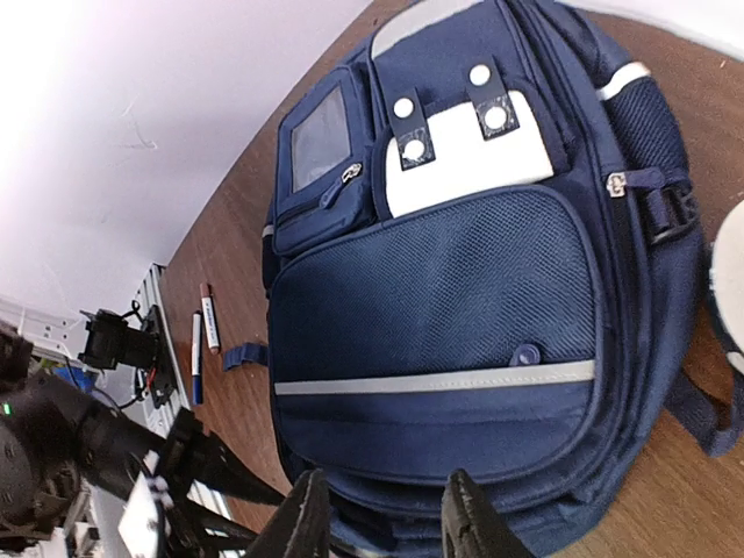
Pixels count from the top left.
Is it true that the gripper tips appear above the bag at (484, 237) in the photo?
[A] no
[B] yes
A
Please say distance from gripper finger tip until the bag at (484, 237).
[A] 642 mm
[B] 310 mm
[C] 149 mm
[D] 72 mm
C
